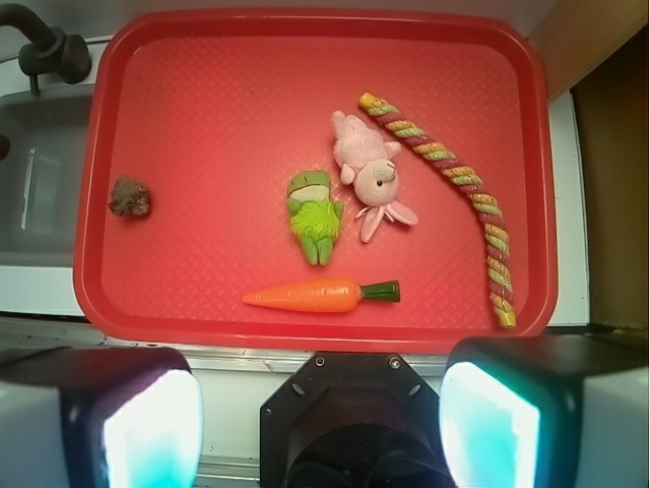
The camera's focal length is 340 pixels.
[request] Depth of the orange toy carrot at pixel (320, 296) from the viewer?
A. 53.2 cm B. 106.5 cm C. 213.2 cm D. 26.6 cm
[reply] D
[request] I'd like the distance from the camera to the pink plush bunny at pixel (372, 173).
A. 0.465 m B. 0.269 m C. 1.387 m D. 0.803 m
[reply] B
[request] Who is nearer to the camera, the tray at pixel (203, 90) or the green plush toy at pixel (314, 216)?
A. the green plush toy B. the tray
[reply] A
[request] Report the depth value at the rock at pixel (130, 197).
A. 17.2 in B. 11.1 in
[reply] B
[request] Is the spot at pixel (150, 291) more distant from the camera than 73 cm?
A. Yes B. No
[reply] B
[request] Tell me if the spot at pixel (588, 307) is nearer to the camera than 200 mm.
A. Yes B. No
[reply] B
